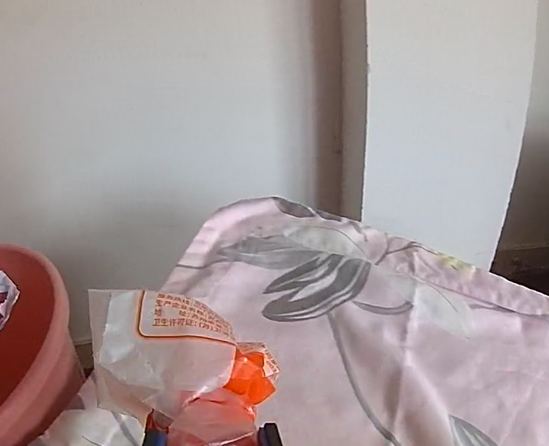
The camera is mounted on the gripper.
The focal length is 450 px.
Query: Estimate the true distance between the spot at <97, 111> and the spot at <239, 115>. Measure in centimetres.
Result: around 20.7 centimetres
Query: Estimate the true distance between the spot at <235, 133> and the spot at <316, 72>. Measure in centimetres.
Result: around 15.2 centimetres
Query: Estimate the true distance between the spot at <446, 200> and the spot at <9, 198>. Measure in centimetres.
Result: around 68.5 centimetres
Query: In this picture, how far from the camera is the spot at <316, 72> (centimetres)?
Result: around 64.8 centimetres
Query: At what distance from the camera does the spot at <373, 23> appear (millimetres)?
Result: around 512 millimetres
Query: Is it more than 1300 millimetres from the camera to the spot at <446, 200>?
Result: no
